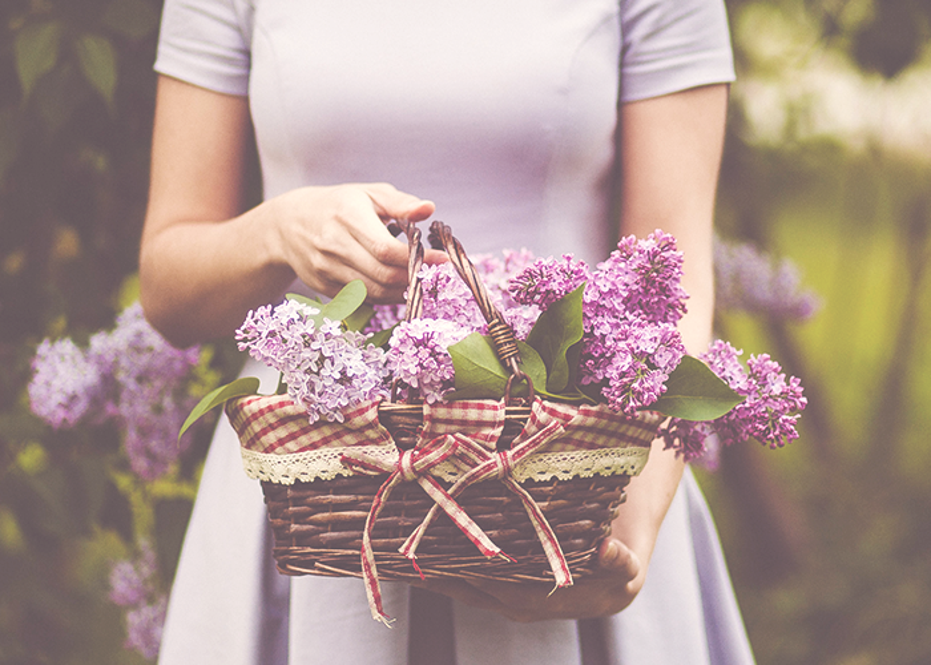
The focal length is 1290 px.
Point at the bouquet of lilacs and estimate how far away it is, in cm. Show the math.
Position in the image: (552, 347)
Edge pixels: (238, 331), (797, 379)
Size in pixels = √((797 - 238)² + (379 - 331)²) = 561 px
Real size ≈ 38.2 cm
Depth = focal length · real size / size in pixels = 1290 · 38.2 / 561 = 87.8 cm
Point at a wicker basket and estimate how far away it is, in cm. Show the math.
Position in the image: (394, 508)
Edge pixels: (254, 476), (637, 472)
Size in pixels = √((637 - 254)² + (476 - 472)²) = 383 px
Real size ≈ 25.9 cm
Depth = focal length · real size / size in pixels = 1290 · 25.9 / 383 = 87.2 cm
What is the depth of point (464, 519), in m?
0.855
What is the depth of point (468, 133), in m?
1.109
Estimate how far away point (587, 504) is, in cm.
89.6
